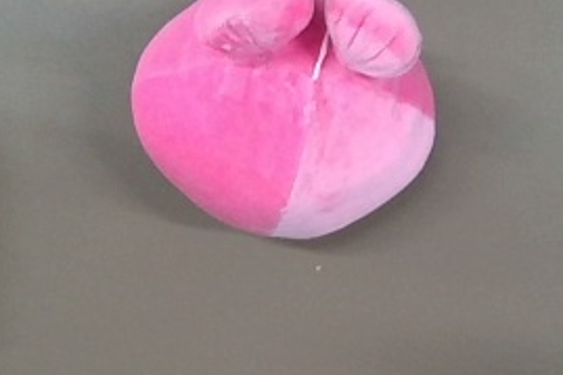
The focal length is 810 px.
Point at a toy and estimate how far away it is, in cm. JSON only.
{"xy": [283, 101], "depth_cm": 44.0}
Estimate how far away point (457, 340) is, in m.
0.60
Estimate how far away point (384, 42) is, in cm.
40.1
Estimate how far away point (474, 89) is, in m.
0.58
